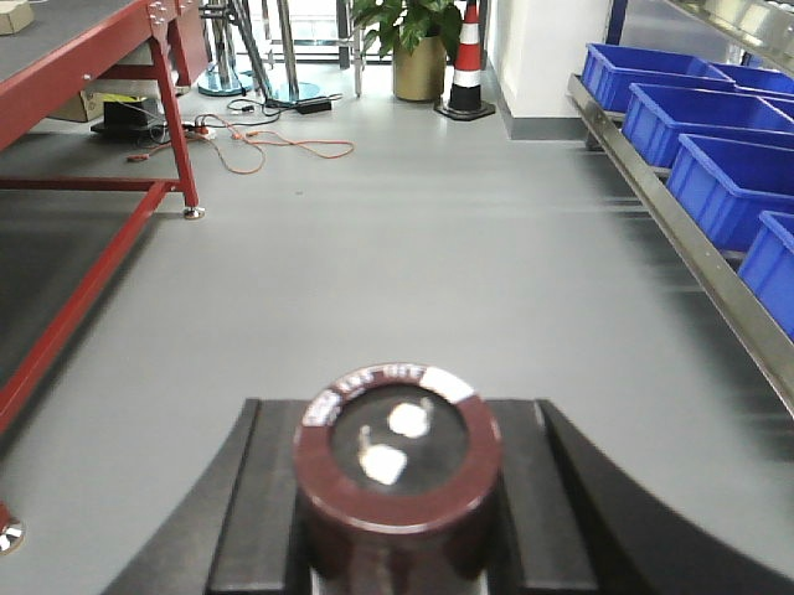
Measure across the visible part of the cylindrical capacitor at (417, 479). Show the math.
True size ≈ 2.9 cm
Opposite edges: (298, 479), (496, 479)
Size in pixels = 496 - 298 = 198 px
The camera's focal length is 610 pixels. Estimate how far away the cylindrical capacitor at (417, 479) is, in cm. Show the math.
Distance = focal length · true size / size in pixels = 610 · 2.9 / 198 = 8.9 cm
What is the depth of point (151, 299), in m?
1.951
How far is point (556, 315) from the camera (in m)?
1.830
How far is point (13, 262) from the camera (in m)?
2.117
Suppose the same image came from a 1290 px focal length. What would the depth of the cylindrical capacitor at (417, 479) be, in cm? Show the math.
Distance = focal length · true size / size in pixels = 1290 · 2.9 / 198 = 18.9 cm
